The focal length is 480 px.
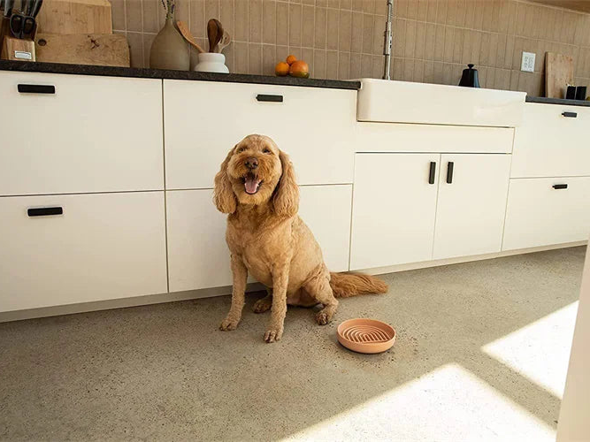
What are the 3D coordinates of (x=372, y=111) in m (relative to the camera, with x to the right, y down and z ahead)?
(0.38, -0.54, 2.34)

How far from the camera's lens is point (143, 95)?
6.48 feet

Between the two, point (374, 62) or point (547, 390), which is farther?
point (374, 62)

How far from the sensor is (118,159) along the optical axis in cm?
199

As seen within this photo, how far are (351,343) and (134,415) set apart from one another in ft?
2.57

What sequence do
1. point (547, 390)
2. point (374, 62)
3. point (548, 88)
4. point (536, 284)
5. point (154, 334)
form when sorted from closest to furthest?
point (547, 390) < point (154, 334) < point (536, 284) < point (374, 62) < point (548, 88)

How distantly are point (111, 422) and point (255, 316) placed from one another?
2.76 feet

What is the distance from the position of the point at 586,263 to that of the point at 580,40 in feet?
12.4

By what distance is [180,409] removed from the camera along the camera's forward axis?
1.43 m

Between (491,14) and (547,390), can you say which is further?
(491,14)

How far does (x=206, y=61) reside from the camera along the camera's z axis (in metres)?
2.34

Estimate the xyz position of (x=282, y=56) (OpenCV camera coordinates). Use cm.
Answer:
(-7, -98, 282)

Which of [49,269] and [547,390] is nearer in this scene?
[547,390]

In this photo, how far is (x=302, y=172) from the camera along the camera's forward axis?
231cm

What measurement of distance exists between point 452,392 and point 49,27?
7.54 feet

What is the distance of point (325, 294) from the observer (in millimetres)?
2097

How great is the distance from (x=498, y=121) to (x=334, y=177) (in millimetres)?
1088

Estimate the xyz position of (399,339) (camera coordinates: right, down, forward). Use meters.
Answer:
(0.42, 0.48, 1.91)

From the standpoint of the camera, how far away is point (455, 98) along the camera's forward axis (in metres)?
2.54

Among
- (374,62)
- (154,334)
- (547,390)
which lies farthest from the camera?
(374,62)

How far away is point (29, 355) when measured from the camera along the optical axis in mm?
1741

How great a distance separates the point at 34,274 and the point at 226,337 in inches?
32.5

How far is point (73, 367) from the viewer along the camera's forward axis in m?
1.67
